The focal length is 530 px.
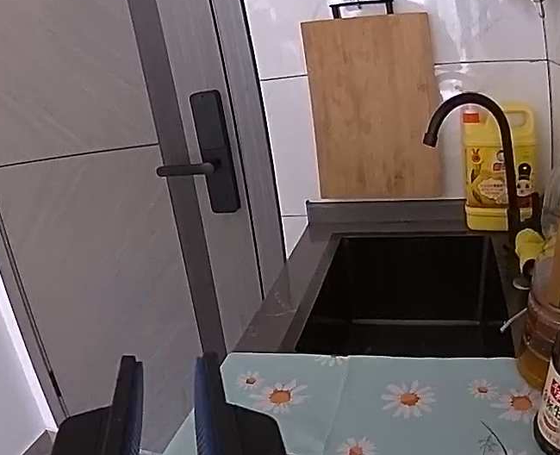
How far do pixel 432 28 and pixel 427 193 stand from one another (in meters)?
0.33

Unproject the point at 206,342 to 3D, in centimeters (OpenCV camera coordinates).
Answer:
(-19.4, 31.0, 139.6)

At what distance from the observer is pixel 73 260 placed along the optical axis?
4.633 feet

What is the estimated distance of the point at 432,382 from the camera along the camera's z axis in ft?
1.97

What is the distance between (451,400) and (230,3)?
0.85 metres

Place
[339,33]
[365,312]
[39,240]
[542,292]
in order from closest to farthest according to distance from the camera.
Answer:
[542,292]
[339,33]
[365,312]
[39,240]

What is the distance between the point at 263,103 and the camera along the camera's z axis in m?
1.09

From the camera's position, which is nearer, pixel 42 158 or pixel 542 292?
pixel 542 292

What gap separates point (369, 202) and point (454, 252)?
0.676ft

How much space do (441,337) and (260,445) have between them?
98.4 cm

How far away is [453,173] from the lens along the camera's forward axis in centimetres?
102.8

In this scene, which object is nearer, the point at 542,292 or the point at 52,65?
the point at 542,292

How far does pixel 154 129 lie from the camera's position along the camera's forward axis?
1199mm

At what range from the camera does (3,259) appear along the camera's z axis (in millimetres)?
1473

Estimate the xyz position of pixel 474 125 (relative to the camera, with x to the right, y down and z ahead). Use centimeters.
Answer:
(37.3, -18.9, 94.4)

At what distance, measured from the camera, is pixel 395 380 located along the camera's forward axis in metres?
0.61

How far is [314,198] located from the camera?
1145 millimetres

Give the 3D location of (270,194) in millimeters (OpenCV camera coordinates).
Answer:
(-21, -73, 1177)

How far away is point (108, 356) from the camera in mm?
1521

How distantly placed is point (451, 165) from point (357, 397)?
590 mm

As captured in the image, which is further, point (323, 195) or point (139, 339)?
point (139, 339)

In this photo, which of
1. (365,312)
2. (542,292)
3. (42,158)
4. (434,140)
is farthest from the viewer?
(42,158)

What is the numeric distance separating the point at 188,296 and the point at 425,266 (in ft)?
2.06
